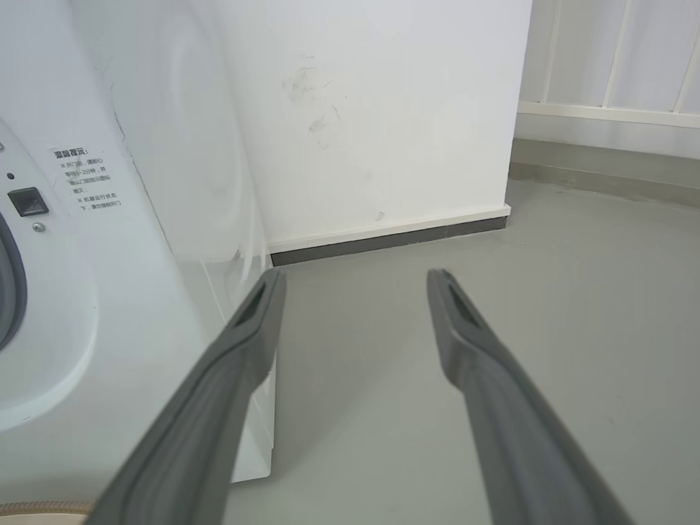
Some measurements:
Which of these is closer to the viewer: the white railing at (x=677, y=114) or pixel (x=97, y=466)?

Pixel (x=97, y=466) is nearer the lens.

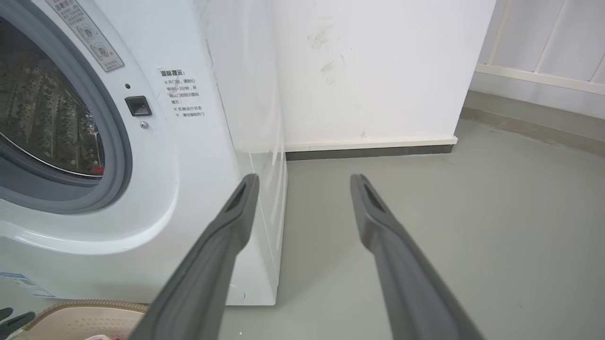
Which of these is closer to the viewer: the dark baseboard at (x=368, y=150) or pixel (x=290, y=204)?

Pixel (x=290, y=204) is nearer the lens.

